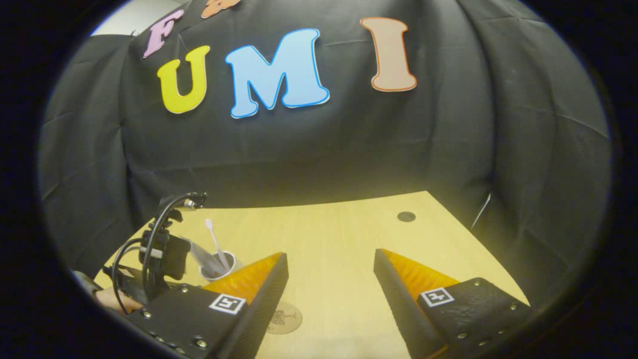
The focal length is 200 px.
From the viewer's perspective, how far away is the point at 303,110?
56.7 centimetres

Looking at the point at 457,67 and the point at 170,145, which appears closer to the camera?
the point at 457,67

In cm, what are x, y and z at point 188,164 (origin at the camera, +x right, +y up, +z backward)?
(-58.5, 6.9, -71.9)

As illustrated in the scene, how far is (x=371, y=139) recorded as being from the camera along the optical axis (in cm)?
57.3

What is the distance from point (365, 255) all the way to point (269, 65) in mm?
691

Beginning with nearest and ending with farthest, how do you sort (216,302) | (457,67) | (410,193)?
(216,302) → (457,67) → (410,193)

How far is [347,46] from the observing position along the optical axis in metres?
0.456

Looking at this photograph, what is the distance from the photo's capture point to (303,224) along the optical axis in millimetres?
555

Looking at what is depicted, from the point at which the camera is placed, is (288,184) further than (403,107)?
Yes

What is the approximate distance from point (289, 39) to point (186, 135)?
0.599 meters

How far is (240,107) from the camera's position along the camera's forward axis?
1.997 ft

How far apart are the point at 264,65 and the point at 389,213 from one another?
0.683 m

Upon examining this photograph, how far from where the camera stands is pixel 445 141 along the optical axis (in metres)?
0.508

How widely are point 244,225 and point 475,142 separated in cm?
82.0

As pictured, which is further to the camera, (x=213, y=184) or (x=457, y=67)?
(x=213, y=184)

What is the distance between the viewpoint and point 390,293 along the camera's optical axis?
9.9cm

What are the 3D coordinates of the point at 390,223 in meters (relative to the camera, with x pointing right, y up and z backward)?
(0.196, -0.139, -0.493)

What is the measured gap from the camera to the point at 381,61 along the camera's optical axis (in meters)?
0.457

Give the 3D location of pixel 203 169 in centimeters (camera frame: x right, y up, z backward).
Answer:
(-49.4, 4.1, -71.9)

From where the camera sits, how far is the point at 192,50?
51.8 centimetres

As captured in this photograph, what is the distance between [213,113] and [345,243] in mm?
690

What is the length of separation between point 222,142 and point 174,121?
1.049 ft

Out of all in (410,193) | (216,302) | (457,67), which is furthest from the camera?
(410,193)
